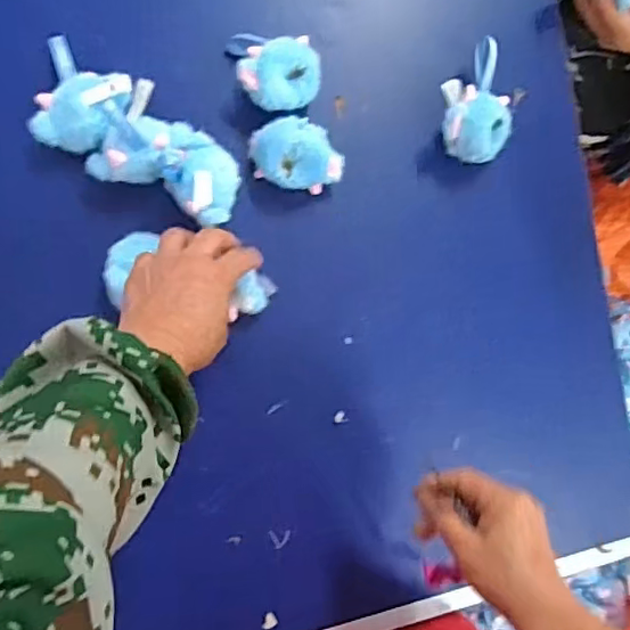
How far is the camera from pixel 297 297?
0.57 meters

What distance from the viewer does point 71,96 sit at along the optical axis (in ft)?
1.64

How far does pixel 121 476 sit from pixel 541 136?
0.48 metres

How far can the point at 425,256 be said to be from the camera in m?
0.59

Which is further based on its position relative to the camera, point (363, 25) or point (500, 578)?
point (363, 25)

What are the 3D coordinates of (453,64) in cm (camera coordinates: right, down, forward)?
(11.8, -21.2, 60.1)

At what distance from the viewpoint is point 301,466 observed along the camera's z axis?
0.57m

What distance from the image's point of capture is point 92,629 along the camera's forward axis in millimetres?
246

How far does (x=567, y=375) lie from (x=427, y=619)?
0.26 m

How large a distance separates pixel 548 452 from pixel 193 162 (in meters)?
0.41

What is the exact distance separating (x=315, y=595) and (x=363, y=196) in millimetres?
354

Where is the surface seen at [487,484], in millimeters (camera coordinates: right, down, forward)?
(115, 116, 438)

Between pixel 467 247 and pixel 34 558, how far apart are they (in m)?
0.47

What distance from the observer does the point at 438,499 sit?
45.4 centimetres

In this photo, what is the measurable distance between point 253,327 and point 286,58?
212 millimetres

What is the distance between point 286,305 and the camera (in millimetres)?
568

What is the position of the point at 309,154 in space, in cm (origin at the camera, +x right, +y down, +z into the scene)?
(-0.6, -12.4, 53.9)

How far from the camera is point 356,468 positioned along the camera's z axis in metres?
0.58

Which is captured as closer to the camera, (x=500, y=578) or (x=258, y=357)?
(x=500, y=578)

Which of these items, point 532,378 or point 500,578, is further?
point 532,378

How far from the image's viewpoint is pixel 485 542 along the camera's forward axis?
0.41 meters
